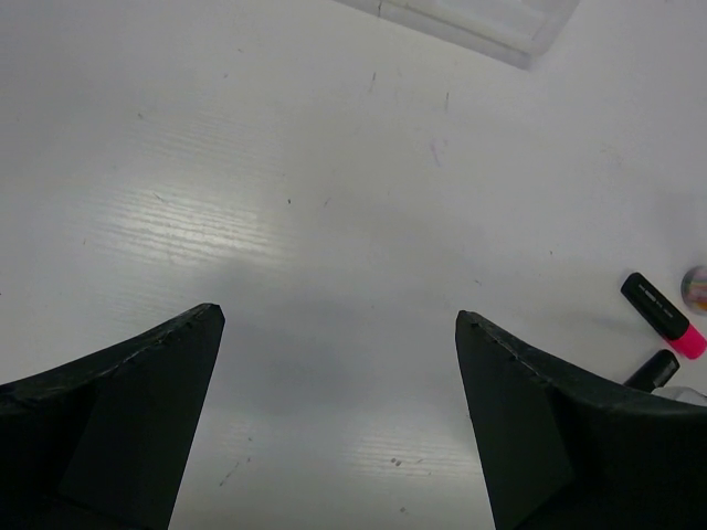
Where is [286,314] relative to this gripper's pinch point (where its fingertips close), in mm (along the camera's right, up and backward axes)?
(-43, -17, -171)

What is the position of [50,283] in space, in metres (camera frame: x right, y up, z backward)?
(-0.197, -0.009, -0.279)

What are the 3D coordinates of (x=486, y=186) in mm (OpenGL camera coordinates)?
(112, 70, -364)

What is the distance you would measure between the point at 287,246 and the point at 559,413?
0.263m

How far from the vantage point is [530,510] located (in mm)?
87

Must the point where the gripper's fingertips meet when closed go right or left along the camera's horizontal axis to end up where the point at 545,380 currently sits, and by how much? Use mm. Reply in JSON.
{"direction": "right", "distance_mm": 44}

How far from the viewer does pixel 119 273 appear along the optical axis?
290 millimetres

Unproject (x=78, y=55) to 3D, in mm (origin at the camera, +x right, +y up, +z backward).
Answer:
(-181, 141, -283)

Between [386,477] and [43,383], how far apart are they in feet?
1.022

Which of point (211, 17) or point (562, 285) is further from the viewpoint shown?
point (562, 285)

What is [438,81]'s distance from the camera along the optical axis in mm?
351

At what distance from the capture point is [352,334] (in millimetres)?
335

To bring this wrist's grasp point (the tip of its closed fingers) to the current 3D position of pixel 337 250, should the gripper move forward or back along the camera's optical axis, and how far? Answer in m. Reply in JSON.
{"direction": "forward", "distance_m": 0.181}

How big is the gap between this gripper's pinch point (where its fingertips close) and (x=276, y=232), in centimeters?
18.1

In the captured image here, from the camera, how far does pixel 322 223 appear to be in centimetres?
32.7

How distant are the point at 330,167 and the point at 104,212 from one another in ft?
0.524

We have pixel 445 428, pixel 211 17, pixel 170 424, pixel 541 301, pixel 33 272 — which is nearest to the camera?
pixel 170 424

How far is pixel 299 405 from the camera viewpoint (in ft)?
1.063

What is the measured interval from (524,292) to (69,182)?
356 mm

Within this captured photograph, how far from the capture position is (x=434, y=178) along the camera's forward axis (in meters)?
0.351

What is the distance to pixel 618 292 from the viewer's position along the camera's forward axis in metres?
0.403

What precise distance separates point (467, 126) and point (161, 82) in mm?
236

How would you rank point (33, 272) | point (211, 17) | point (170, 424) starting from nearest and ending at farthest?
point (170, 424)
point (33, 272)
point (211, 17)

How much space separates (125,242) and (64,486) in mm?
250

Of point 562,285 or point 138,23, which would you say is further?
point 562,285

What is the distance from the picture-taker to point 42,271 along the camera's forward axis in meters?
0.278

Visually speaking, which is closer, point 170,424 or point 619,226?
point 170,424
